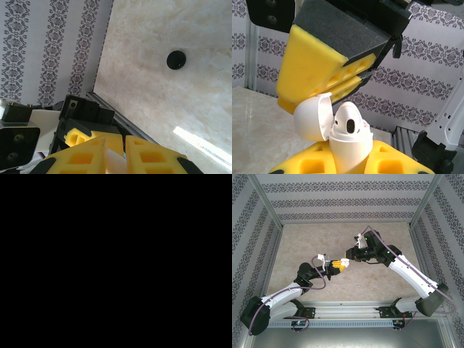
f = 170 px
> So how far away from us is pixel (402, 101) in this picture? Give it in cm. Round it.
about 72 centimetres
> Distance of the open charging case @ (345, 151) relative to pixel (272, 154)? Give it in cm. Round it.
about 45 centimetres
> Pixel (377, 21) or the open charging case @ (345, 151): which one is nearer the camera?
the open charging case @ (345, 151)
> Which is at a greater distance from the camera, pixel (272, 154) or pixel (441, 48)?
pixel (441, 48)
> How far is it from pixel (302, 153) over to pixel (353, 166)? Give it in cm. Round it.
about 2 centimetres
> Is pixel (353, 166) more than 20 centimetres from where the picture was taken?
no
